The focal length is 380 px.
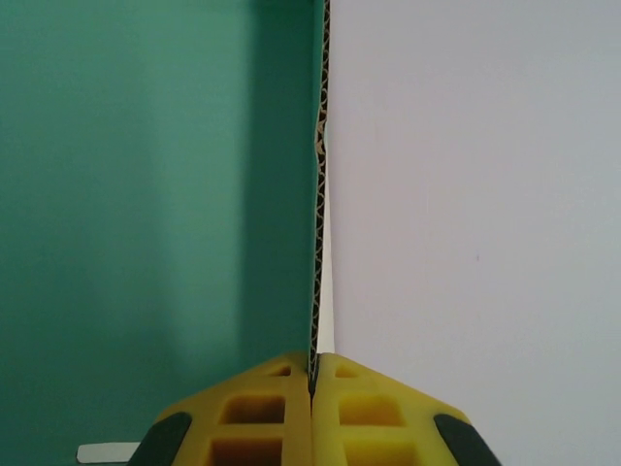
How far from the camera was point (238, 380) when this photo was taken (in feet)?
0.253

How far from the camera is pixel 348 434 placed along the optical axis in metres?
0.059

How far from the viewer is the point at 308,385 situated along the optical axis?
74 millimetres

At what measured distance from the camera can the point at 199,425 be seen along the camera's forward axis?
6.1 centimetres

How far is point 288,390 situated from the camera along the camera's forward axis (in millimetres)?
72

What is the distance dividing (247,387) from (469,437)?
39 mm

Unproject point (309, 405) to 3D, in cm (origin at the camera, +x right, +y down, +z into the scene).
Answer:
(-0.1, 3.1, 6.7)

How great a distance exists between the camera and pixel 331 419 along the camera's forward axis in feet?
0.204

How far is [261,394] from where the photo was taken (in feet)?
0.234

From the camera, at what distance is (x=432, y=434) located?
0.191 feet

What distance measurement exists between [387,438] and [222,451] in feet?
0.084

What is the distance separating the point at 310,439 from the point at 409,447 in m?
0.015

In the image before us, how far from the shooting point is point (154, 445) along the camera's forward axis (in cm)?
5.6

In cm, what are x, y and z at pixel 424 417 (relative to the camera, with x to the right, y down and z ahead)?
(1.9, 3.1, 6.3)

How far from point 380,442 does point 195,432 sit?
1.14 inches

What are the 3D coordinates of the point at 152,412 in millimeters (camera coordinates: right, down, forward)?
(-59, 66, 138)
